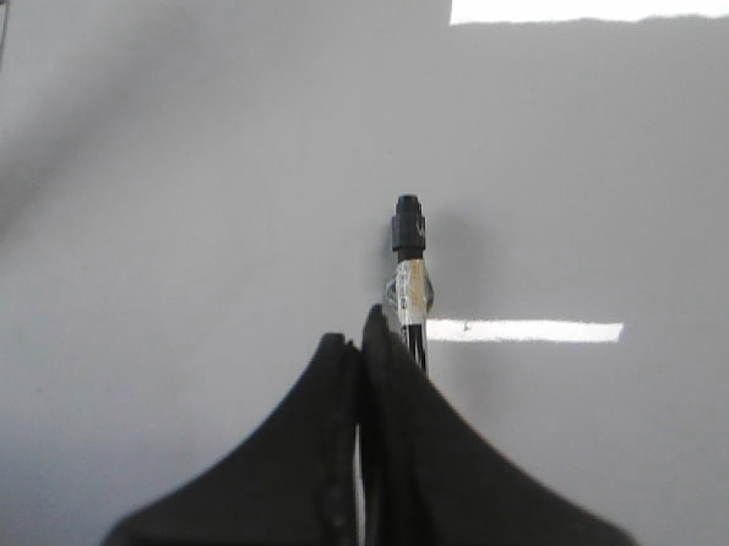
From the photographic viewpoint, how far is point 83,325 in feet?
1.265

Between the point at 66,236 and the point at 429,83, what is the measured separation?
0.264m

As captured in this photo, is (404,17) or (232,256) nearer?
(232,256)

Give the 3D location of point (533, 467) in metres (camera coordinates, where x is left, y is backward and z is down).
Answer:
(-0.100, -0.366, 0.115)

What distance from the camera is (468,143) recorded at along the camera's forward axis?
1.321 ft

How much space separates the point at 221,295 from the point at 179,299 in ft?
0.087

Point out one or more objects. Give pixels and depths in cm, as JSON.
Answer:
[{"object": "marker", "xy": [411, 293], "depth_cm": 35.8}]

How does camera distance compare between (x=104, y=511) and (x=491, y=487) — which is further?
(x=104, y=511)

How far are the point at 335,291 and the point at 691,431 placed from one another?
9.04 inches

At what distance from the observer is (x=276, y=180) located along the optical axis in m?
0.400

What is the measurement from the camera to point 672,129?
401mm

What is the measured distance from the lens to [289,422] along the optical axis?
0.276 ft

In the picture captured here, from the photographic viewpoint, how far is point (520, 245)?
38.9 centimetres

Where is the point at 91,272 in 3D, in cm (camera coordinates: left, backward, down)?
(17.7, -39.2, -0.1)

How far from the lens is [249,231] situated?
394mm

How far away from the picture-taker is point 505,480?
7.0 centimetres

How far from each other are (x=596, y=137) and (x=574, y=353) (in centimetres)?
14.5

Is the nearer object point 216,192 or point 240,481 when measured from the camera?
point 240,481
